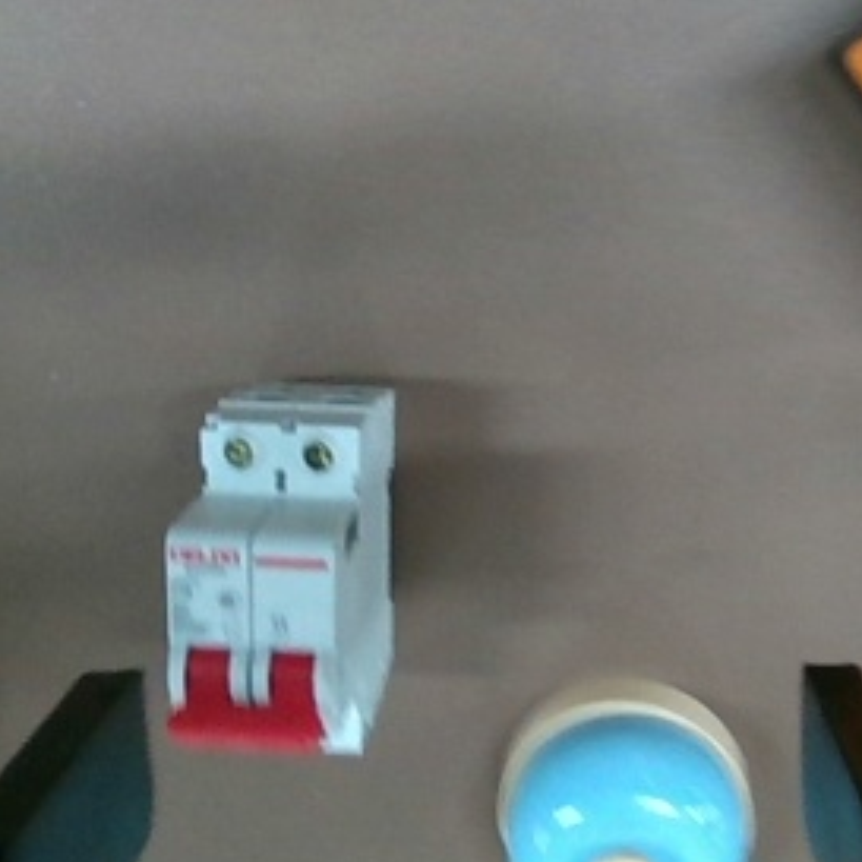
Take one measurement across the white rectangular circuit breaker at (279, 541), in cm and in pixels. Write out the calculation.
Physical span ≈ 8.1 cm
Edge pixels: (277, 749), (282, 385)
Span in pixels = √((282 − 277)² + (749 − 385)²) = 364 px
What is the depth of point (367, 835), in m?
0.326
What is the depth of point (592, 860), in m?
0.280
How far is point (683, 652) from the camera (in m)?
0.313
